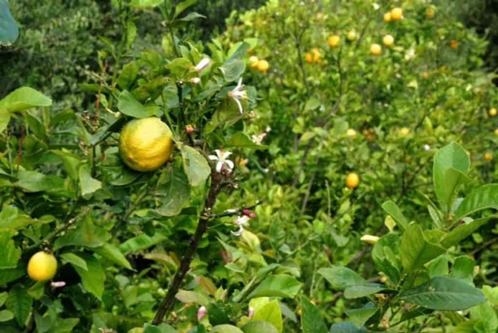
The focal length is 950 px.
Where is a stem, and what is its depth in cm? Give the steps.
Pixel: (189, 250)
Opposite edges: (158, 324), (220, 174)
Size in the image = sqrt((220 - 158)**2 + (324 - 174)**2) = 162 px
True size ~ 20.7 cm
Depth = focal length * true size / size in the image = 950 * 20.7 / 162 = 121.4 cm
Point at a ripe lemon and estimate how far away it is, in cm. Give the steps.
Pixel: (145, 143)
Opposite edges: (126, 164), (165, 123)
Size in the image = sqrt((165 - 126)**2 + (164 - 123)**2) = 57 px
True size ~ 6.8 cm
Depth = focal length * true size / size in the image = 950 * 6.8 / 57 = 113.3 cm
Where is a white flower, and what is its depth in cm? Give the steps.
Pixel: (239, 95)
Opposite edges: (239, 80), (240, 112)
Size in the image = sqrt((240 - 239)**2 + (112 - 80)**2) = 32 px
True size ~ 4.1 cm
Depth = focal length * true size / size in the image = 950 * 4.1 / 32 = 121.7 cm
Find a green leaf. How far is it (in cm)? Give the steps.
Pixel: (444, 295)
Opposite edges: (399, 294), (483, 295)
Size in the image = sqrt((483 - 399)**2 + (295 - 294)**2) = 84 px
True size ~ 9.1 cm
Depth = focal length * true size / size in the image = 950 * 9.1 / 84 = 102.9 cm
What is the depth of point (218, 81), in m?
1.211
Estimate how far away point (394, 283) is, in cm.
109.9
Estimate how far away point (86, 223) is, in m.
1.267
